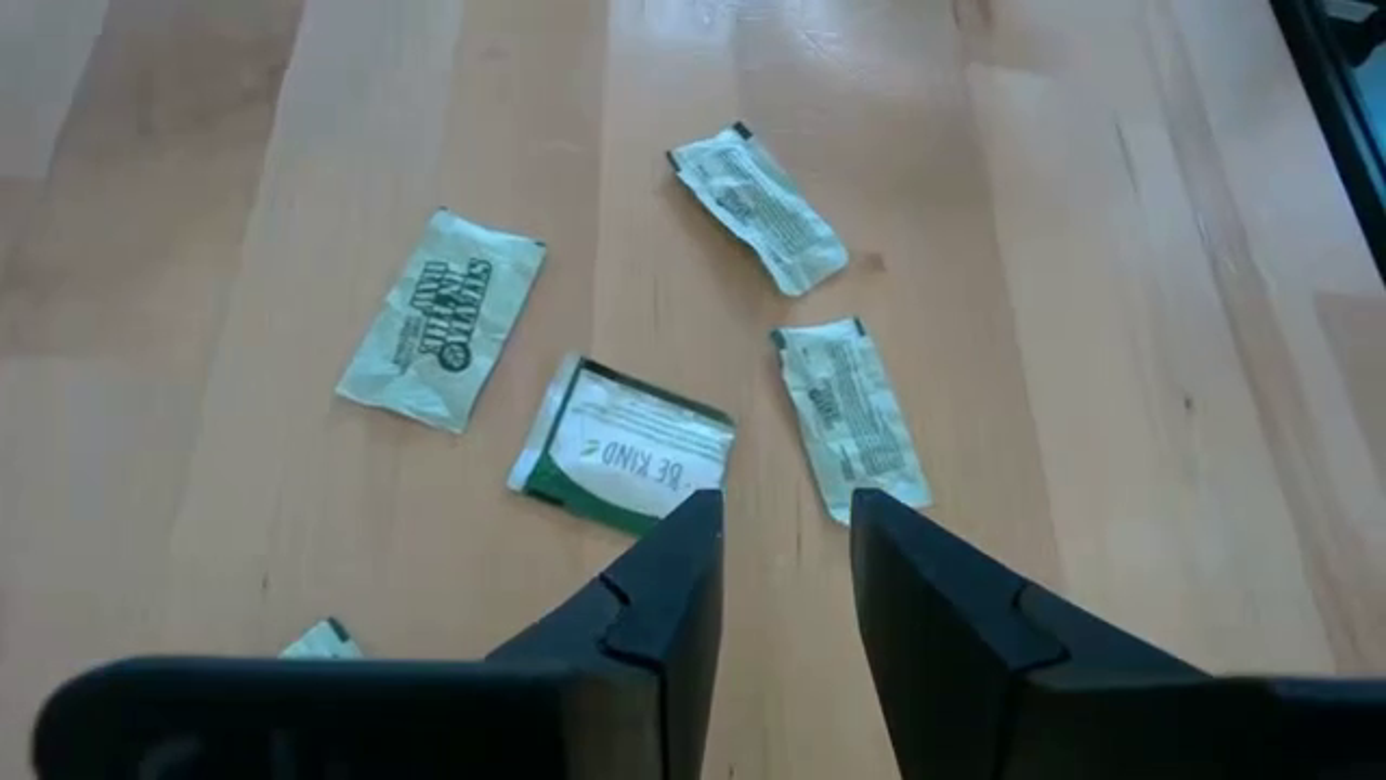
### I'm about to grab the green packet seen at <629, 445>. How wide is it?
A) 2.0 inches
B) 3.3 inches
A) 2.0 inches

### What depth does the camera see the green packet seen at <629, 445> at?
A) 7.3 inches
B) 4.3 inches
A) 7.3 inches

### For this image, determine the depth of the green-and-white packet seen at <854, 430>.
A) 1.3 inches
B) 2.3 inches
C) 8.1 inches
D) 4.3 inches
C) 8.1 inches

